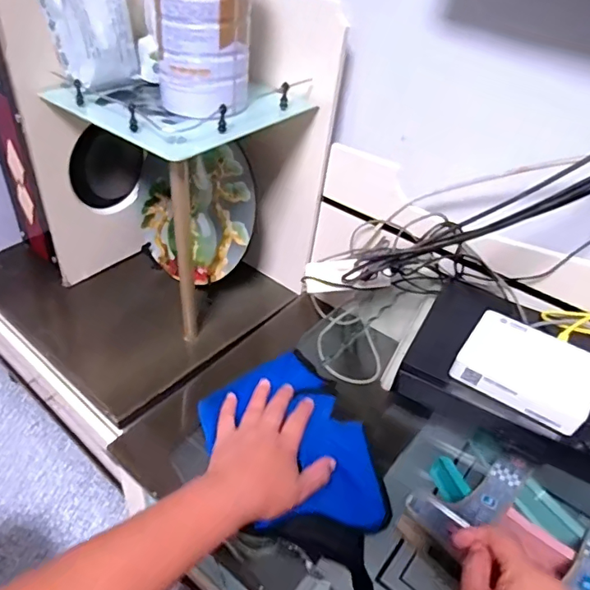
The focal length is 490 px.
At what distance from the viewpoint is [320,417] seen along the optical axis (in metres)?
0.567

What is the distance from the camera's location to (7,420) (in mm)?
1052

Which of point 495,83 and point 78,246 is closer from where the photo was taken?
point 495,83

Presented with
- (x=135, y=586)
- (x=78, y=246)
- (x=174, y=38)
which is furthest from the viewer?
(x=78, y=246)

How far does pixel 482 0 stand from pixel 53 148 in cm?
65.1

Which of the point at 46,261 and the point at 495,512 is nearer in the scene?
the point at 495,512

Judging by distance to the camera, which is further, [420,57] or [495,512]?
[420,57]

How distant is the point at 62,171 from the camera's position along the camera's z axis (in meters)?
0.829

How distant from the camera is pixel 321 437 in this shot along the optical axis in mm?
546

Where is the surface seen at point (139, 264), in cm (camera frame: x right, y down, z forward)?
(-32.6, -6.1, 99.6)

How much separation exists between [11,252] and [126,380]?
391mm

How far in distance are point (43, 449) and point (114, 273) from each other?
16.86 inches

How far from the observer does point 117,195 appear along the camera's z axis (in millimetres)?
947

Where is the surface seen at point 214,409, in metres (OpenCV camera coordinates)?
(-0.094, 0.133, 0.552)

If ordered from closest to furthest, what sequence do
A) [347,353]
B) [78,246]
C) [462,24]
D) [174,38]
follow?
[174,38] → [462,24] → [347,353] → [78,246]

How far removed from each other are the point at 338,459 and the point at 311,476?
51 mm

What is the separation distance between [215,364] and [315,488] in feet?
1.268

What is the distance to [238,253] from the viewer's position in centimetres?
86.3

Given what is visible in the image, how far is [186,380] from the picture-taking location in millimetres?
790

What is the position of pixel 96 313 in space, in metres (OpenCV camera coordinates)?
(-0.405, 0.039, 0.957)

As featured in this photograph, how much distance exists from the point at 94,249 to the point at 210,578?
0.636 meters

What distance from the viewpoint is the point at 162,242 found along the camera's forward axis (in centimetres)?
94.6

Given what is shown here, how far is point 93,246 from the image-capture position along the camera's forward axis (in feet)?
3.108
